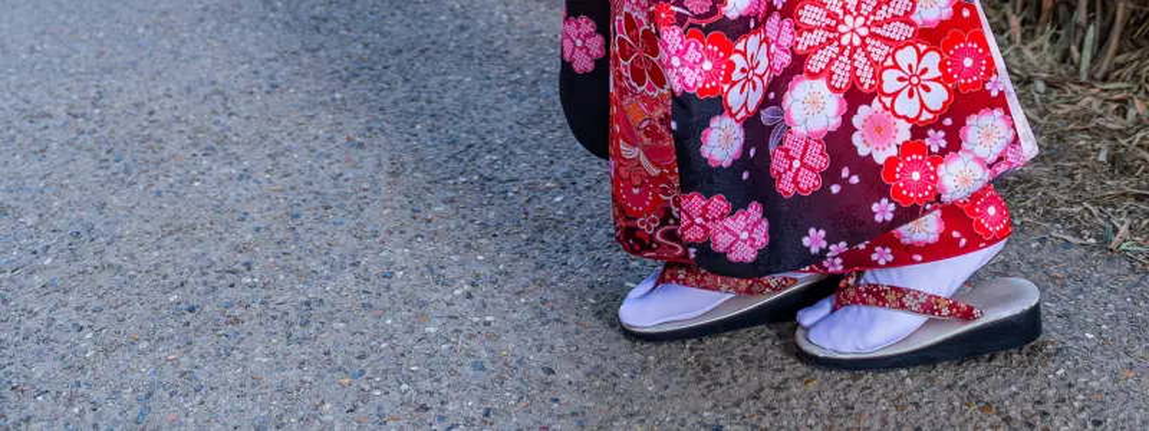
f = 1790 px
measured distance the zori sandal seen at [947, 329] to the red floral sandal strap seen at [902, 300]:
0.05 m
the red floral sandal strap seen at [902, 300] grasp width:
0.02 m
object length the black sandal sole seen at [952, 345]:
0.21 m
